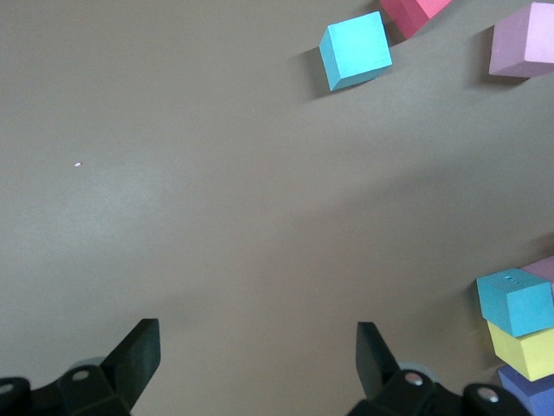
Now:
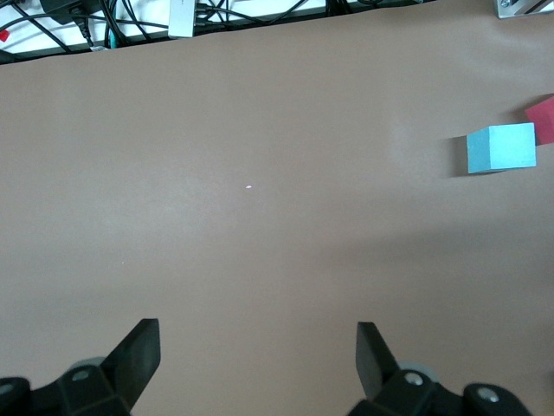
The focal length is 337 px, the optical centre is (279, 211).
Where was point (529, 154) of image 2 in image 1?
[381, 51]
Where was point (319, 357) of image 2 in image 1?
[212, 337]
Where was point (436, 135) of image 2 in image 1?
[284, 53]
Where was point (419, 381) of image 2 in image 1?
on the gripper
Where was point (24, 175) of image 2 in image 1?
out of view
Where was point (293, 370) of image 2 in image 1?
[187, 357]
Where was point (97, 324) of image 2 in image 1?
out of view
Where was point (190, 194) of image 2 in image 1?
[9, 188]
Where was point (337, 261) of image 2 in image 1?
[203, 227]
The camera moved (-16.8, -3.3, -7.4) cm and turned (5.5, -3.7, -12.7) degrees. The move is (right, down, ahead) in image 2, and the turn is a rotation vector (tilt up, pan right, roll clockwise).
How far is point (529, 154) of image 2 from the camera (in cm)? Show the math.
Same point in image 1: (381, 51)
Lens distortion: small
With the camera's turn undone = (381, 51) rotated by (-5.5, 3.7, 12.7) degrees = (430, 113)
Parallax in x = 430 − 529 = -99 px
Pixels from centre = 430 − 279 = 151 px
Depth = (focal length × move right − pixels from centre × move ahead) / parallax = (337 × (-16.8) − 151 × (-7.4)) / (-99) = (-5661.6 − (-1117.4)) / (-99) = -4544.2 / (-99) = 45.9 cm
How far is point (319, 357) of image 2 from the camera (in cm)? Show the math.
Same point in image 1: (212, 337)
Lens distortion: small
With the camera's turn undone = (212, 337) rotated by (-5.5, 3.7, 12.7) degrees = (202, 357)
Parallax in x = 202 − 319 = -117 px
Pixels from centre = 202 − 279 = -77 px
Depth = (focal length × move right − pixels from centre × move ahead) / parallax = (337 × (-16.8) − (-77) × (-7.4)) / (-117) = (-5661.6 − 569.8) / (-117) = -6231.4 / (-117) = 53.3 cm
